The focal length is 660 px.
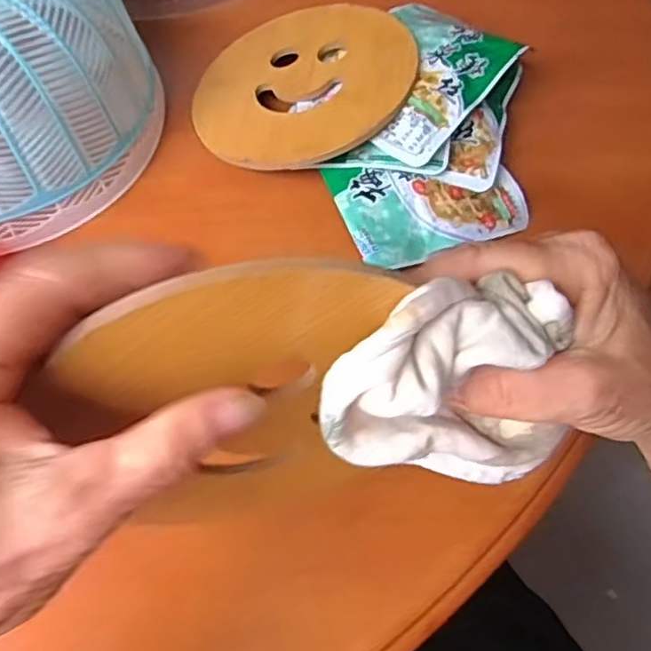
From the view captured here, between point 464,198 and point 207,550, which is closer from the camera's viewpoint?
point 207,550

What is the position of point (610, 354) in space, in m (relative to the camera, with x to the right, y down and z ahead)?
(0.095, 0.010, 0.219)

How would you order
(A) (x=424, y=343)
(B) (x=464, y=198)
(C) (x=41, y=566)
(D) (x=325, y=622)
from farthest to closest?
(B) (x=464, y=198) → (D) (x=325, y=622) → (A) (x=424, y=343) → (C) (x=41, y=566)

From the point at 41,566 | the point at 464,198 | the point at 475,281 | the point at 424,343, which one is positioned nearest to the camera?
the point at 41,566

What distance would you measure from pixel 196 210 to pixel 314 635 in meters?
0.273

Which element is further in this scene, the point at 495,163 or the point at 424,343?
the point at 495,163

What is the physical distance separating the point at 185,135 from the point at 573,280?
33.7 cm

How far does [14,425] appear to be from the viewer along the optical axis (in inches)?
6.72

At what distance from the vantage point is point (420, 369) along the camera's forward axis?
0.200m

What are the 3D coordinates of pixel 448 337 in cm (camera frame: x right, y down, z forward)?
(3.8, 0.4, 20.4)

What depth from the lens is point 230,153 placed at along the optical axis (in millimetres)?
458

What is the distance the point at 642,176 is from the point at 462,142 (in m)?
0.125

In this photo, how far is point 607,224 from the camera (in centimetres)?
44.6

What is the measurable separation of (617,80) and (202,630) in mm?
464

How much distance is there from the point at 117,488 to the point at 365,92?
1.152ft

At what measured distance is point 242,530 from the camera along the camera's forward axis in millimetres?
349

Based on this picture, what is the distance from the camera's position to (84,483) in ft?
0.556

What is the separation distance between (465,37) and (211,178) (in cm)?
20.4

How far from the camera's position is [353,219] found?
0.430m

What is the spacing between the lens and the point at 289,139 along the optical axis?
0.446 m

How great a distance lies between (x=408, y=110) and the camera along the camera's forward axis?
0.441m

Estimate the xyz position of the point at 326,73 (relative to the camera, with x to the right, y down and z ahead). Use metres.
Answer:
(0.001, -0.178, 0.473)

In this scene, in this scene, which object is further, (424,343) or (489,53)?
(489,53)
